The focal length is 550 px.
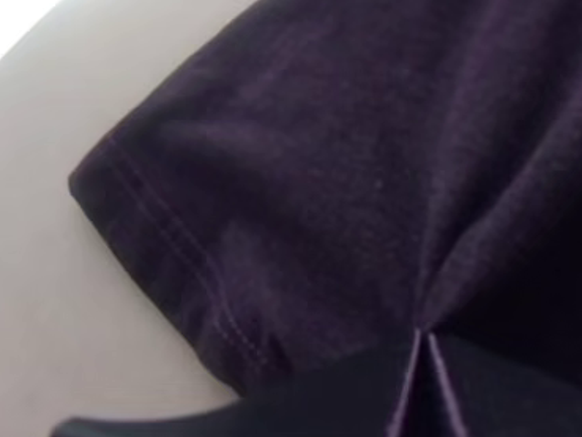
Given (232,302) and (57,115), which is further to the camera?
(57,115)

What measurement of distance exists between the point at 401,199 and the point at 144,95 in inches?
4.97

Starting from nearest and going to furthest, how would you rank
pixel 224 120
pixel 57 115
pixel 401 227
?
pixel 401 227 < pixel 224 120 < pixel 57 115

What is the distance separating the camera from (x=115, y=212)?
0.207m

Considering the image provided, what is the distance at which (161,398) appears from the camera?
0.177m

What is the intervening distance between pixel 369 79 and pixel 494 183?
61 millimetres

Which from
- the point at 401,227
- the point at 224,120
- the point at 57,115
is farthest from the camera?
the point at 57,115

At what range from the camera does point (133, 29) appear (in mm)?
250

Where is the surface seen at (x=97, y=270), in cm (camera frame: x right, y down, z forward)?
(-7.7, 2.0, 20.5)

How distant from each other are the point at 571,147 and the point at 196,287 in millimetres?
131

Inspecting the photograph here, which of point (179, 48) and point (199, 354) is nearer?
point (199, 354)

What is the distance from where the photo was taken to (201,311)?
0.179 meters

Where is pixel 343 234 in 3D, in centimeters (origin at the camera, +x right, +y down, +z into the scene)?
(1.6, 0.5, 16.9)

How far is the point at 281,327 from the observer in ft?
0.541

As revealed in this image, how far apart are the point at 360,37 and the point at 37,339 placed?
0.176m

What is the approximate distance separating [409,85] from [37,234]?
16.8 centimetres

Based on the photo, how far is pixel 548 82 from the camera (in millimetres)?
162

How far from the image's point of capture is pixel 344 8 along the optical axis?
20.3 cm

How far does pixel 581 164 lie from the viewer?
0.150 meters

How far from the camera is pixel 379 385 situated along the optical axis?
0.074 m

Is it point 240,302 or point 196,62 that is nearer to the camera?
point 240,302

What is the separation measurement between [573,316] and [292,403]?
114mm

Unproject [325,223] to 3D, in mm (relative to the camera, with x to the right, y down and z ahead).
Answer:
(11, 1, 172)
